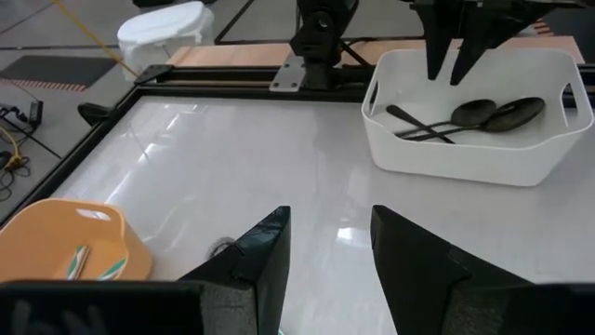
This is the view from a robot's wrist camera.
Compute the x-y correction (end-effector frame, no approach) needed to point the gripper at the black spoon seen at [519, 111]. Give it in metres.
0.246 metres right / 0.001 metres up
How far must I push the gripper forward so the fingertips line up with the black spoon seen at [519, 111] in metres?
About 0.256 metres
